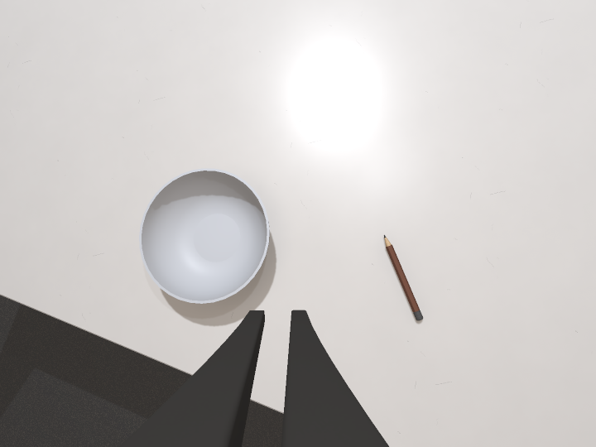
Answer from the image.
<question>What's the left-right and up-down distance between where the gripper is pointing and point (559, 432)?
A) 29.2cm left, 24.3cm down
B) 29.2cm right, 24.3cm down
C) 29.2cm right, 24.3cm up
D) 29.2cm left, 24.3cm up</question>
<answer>B</answer>
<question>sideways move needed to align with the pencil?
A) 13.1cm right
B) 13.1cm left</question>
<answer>A</answer>
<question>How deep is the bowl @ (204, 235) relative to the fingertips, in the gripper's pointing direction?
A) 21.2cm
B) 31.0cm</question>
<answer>B</answer>
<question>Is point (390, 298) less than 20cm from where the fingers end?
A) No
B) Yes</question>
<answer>A</answer>
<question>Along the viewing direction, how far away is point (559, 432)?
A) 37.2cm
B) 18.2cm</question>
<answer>A</answer>
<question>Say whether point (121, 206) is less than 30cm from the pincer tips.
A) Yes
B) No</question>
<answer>B</answer>
